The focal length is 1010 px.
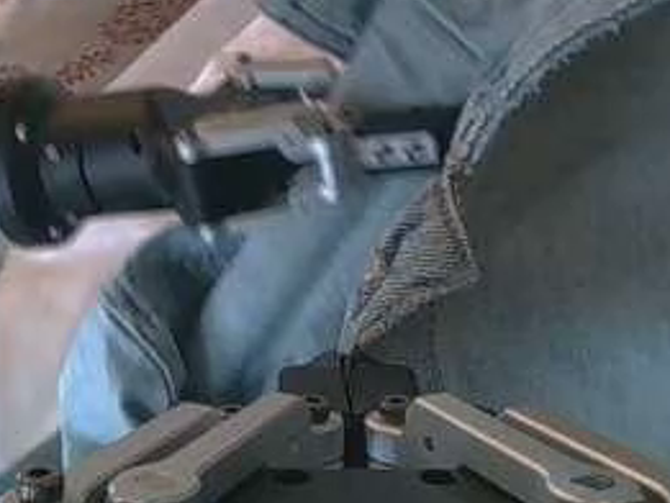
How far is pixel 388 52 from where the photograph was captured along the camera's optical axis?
341mm

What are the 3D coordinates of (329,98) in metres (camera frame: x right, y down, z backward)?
(-0.002, -0.056, -0.365)

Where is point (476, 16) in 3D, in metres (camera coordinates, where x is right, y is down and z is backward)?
(0.046, -0.078, -0.327)

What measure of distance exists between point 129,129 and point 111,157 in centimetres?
1.2

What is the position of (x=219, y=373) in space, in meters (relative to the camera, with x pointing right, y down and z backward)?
(-0.045, 0.047, -0.398)

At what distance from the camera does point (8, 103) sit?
0.376 meters

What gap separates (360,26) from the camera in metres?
0.345

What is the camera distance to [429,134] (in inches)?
13.42

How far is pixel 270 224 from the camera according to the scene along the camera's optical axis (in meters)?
0.374

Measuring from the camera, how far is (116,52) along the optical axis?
2893 mm

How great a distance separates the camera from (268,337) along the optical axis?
388 millimetres

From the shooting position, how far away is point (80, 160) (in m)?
0.371

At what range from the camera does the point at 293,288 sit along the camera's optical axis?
377mm
